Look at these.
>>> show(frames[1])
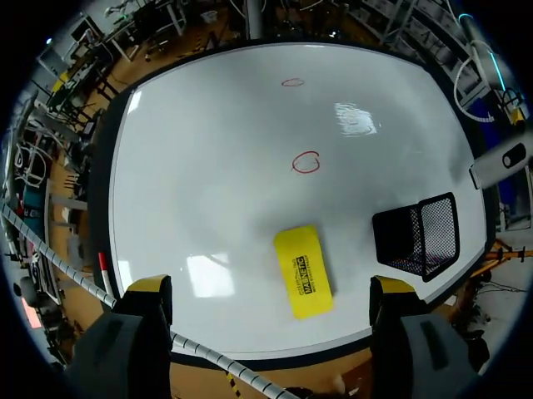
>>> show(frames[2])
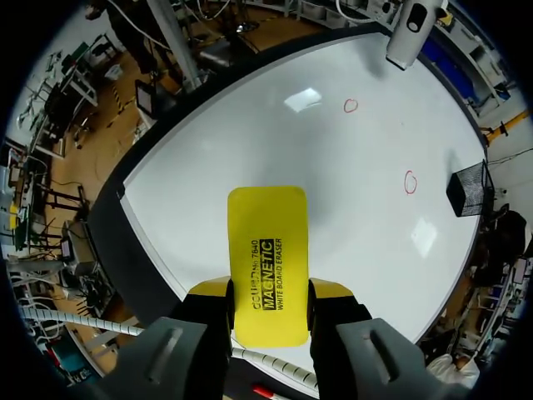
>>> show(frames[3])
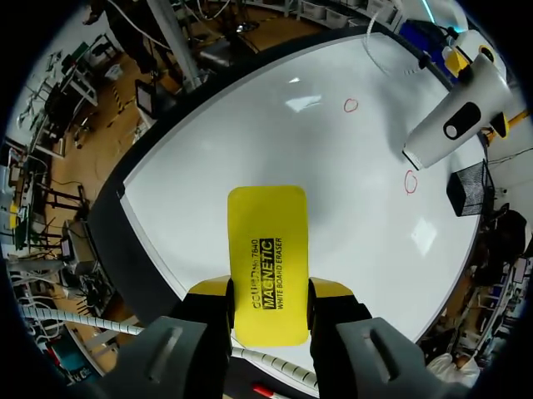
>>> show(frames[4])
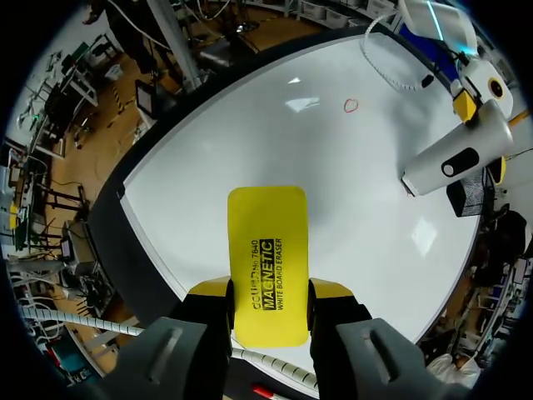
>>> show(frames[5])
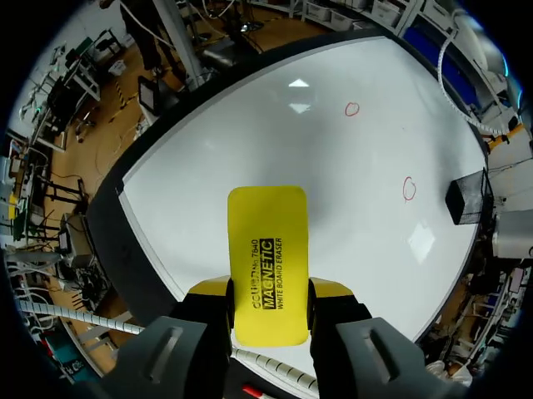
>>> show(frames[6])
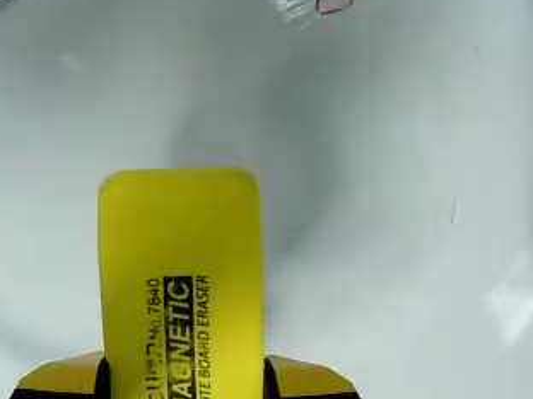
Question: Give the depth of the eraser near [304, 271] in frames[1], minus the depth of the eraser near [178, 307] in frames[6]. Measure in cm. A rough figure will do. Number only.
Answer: 9

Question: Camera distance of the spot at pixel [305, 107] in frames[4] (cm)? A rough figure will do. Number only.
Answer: 23

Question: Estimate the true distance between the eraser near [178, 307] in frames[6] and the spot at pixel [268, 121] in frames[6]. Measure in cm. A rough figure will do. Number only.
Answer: 13

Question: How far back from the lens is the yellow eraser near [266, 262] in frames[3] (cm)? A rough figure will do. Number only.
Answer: 9

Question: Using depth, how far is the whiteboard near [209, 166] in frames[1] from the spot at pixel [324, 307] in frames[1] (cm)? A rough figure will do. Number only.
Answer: 24

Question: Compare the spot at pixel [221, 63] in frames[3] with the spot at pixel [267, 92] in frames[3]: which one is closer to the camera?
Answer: spot at pixel [267, 92] in frames[3]

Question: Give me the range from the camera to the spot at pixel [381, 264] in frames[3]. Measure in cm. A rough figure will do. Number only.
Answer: 20

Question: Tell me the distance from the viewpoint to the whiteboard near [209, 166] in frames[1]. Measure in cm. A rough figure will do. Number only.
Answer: 23

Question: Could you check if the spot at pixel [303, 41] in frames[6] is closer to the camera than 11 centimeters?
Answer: No.

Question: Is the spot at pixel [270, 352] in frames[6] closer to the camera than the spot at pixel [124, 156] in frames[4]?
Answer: Yes.

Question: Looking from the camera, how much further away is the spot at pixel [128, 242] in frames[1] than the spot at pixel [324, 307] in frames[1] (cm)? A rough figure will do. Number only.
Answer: 5

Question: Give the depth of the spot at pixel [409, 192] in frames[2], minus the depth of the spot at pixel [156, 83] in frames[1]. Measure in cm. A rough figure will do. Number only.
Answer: -6

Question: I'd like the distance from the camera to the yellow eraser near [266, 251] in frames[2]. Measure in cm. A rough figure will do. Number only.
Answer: 9

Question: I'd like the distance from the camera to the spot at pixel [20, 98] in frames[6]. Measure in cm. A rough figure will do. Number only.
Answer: 18

